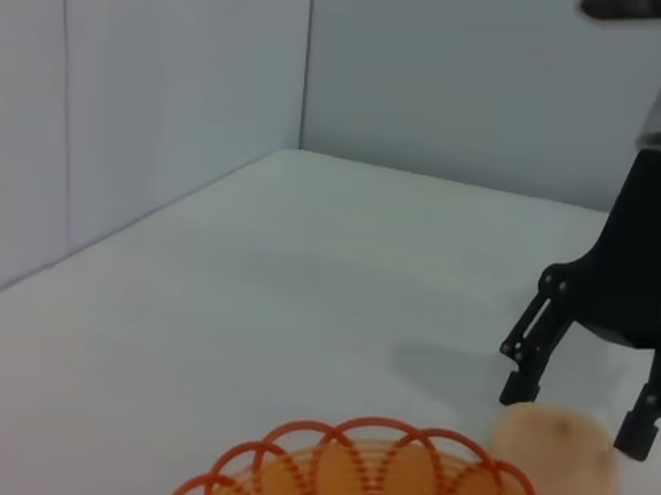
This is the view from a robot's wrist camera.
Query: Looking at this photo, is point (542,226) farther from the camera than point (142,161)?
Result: Yes.
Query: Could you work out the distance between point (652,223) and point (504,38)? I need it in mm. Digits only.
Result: 477
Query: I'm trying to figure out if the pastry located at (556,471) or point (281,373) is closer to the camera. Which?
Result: pastry located at (556,471)
